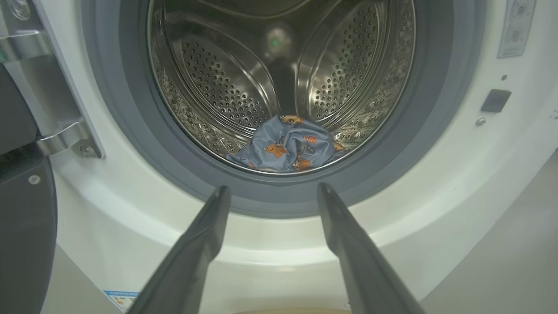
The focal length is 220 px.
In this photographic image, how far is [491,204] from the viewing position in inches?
9.71

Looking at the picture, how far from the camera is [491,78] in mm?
179

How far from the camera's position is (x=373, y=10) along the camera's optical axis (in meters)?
0.414

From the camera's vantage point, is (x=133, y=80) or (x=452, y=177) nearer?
(x=133, y=80)

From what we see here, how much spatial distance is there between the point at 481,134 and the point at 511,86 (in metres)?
0.050

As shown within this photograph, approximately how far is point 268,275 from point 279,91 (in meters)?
0.367

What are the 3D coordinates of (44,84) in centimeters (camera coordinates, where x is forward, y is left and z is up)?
(15.6, 18.2, 5.6)

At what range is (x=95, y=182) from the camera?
0.727 ft

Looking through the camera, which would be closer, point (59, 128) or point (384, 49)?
point (59, 128)

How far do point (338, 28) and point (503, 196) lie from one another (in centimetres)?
38.7

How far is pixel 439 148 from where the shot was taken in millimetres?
221

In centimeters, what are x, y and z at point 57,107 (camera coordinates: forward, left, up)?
(16.9, 18.3, 4.1)

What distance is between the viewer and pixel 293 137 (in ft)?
1.096

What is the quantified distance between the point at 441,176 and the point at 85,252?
17.45 inches

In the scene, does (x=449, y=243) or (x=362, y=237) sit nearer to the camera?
(x=362, y=237)

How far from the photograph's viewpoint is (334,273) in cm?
31.5

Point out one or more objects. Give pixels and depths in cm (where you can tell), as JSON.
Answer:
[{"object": "clothes", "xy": [286, 147], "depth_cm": 34.3}, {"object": "steel drum", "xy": [226, 84]}, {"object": "washing machine door", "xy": [21, 236]}]

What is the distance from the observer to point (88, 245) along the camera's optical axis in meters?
0.260
